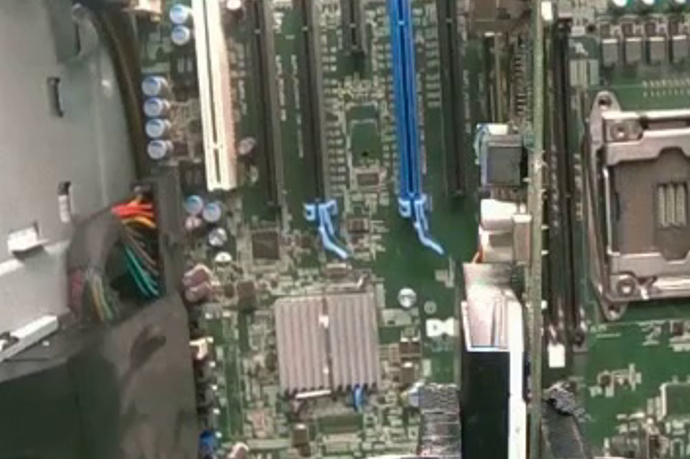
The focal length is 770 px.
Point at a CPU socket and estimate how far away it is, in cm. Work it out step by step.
Position in the image: (669, 198)
Endpoints: (666, 111), (674, 298)
Apparent span = √((674 - 666)² + (298 - 111)²) = 187 px
Physical span ≈ 8.4 cm
Depth = focal length · physical span / apparent span = 770 · 8.4 / 187 = 34.6 cm
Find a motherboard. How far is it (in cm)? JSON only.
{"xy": [343, 116], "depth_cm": 34.0}
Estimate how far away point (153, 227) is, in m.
0.317
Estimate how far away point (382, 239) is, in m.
0.345
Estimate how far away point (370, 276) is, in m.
0.345
